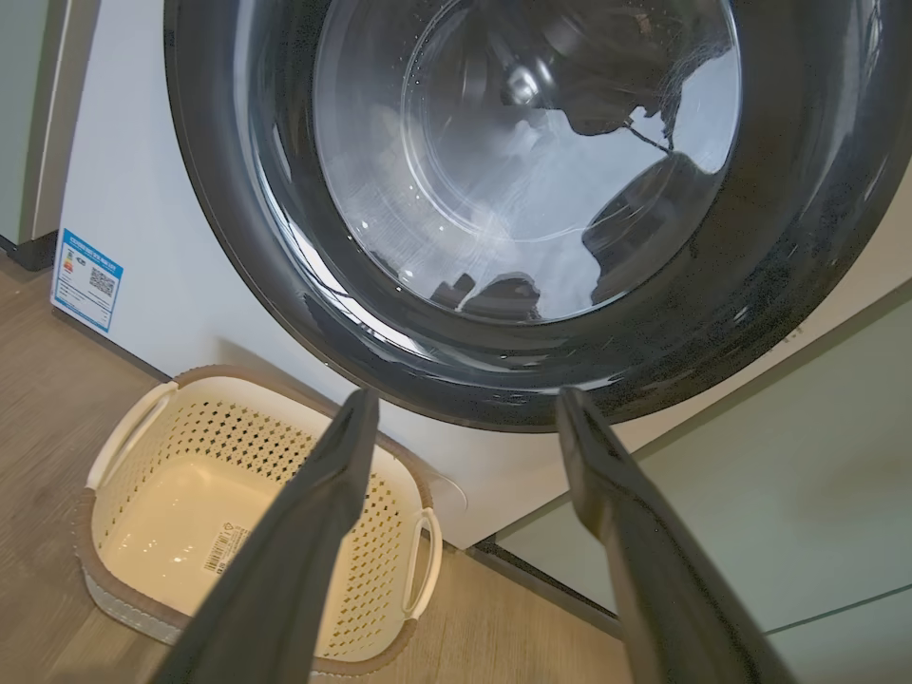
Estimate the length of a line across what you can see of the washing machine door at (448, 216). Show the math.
Real span ≈ 48.2 cm
Endpoints: (206, 216), (882, 216)
Span in pixels = 882 - 206 = 676 px
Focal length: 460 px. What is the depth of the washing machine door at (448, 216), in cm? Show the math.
Depth = focal length × real span / span in pixels = 460 × 48.2 / 676 = 32.8 cm
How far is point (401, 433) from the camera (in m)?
0.525
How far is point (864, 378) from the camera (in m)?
0.381
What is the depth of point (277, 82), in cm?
32.6
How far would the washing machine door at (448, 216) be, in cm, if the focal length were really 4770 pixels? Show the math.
Depth = focal length × real span / span in pixels = 4770 × 48.2 / 676 = 340.1 cm
